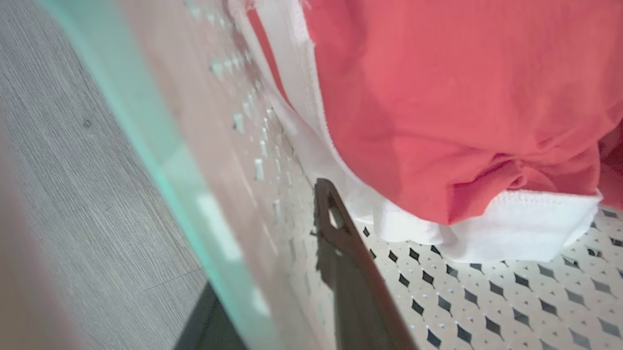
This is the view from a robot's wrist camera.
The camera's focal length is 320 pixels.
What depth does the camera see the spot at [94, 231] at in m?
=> 0.42 metres
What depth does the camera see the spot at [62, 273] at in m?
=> 0.44 metres
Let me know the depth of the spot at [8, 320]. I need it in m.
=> 0.45 metres
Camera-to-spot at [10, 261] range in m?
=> 0.43 metres
